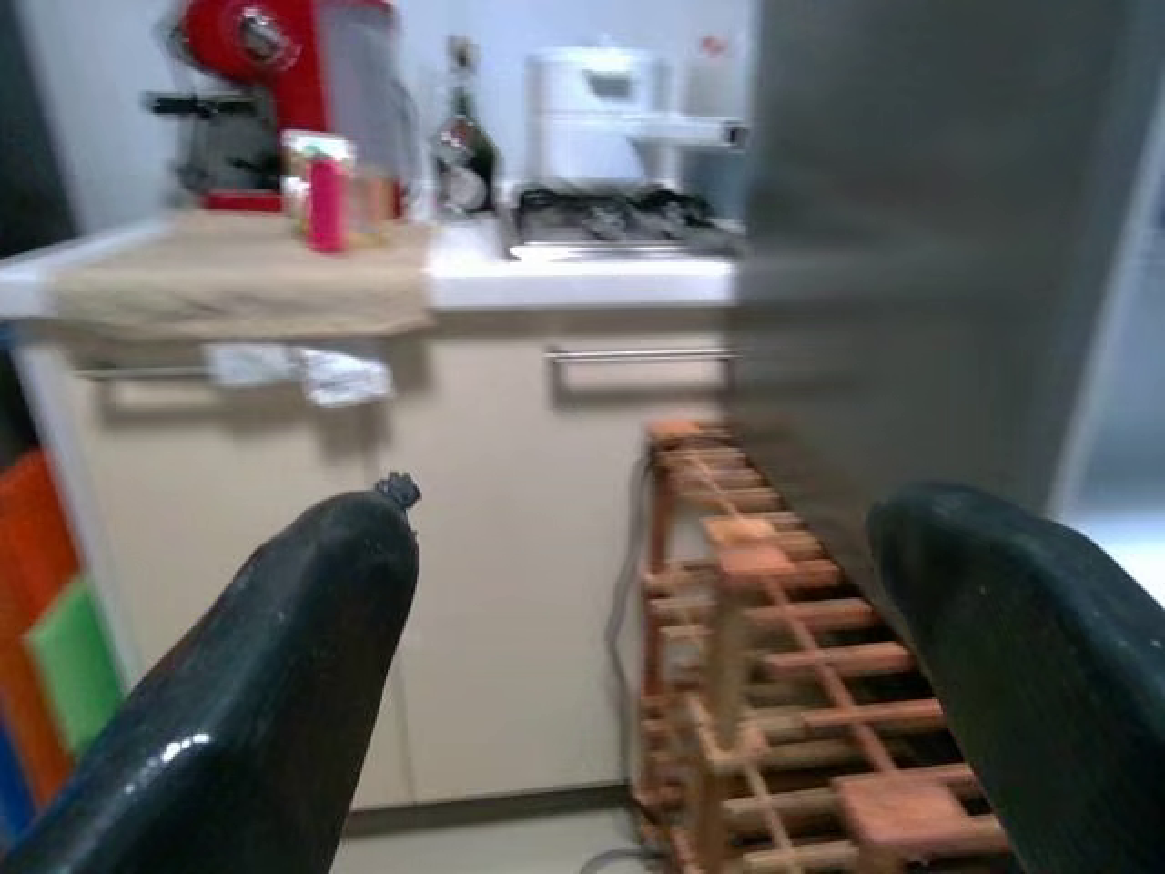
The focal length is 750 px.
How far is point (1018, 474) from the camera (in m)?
0.35
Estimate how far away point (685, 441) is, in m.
0.76
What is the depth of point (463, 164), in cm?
102.0
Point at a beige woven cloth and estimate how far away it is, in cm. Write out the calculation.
Position in the image: (221, 281)
Edges: (57, 275), (425, 275)
Apparent size = 425 − 57 = 368 px
Real size ≈ 31.6 cm
Depth = focal length × real size ÷ apparent size = 750 × 31.6 ÷ 368 = 64.4 cm
